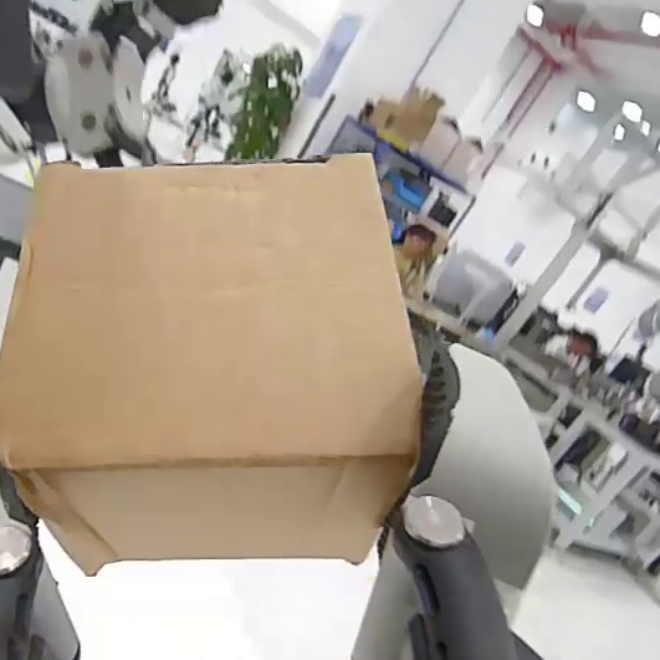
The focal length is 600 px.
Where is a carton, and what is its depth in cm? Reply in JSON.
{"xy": [199, 322], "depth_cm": 10.8}
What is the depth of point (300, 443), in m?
0.098
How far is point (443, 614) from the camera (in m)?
0.076
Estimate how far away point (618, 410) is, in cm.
375.3
